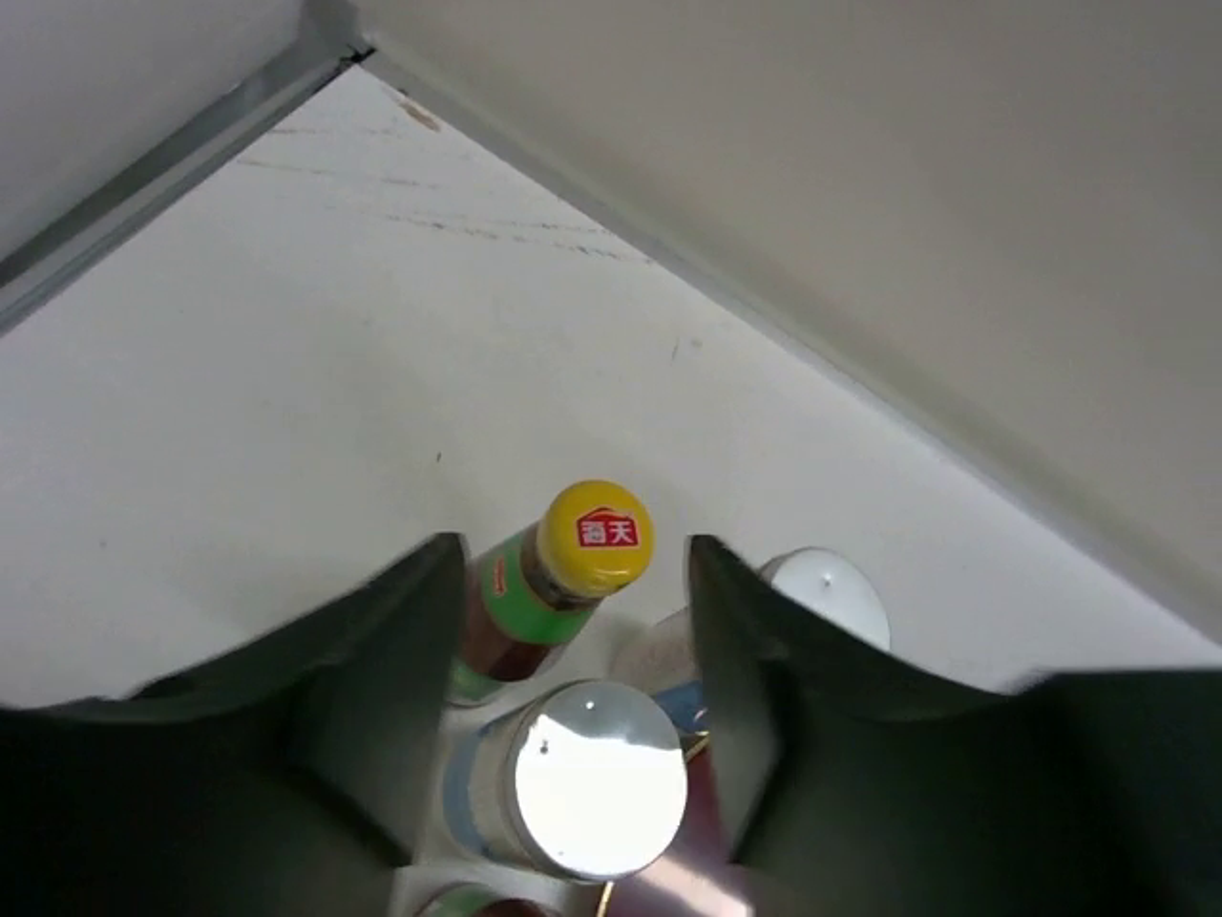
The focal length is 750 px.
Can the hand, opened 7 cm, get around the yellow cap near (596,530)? yes
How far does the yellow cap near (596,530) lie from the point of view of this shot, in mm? about 211 mm
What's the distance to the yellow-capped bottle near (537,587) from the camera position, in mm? about 227 mm
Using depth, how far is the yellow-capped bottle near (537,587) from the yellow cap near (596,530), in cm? about 3.0 cm
